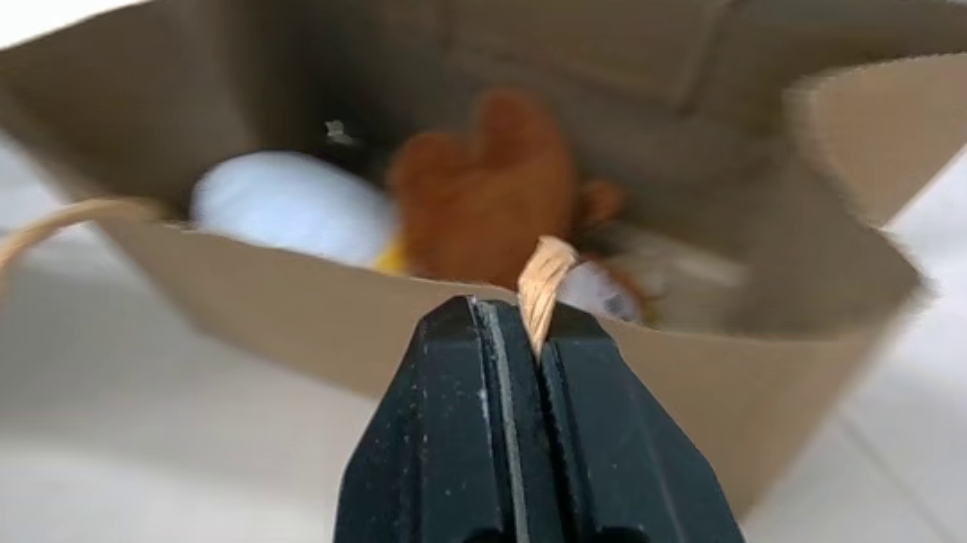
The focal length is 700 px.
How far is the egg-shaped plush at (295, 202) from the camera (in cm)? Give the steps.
Physical size ≈ 7.3 cm
Endpoints: (198, 181), (396, 224)
Apparent size = √((396 − 198)² + (224 − 181)²) = 203 px
Distance from the camera = focal length × physical size / apparent size = 700 × 7.3 / 203 = 25.2 cm
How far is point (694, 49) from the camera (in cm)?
20.8
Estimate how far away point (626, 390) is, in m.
0.069
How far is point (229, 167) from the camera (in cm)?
25.3
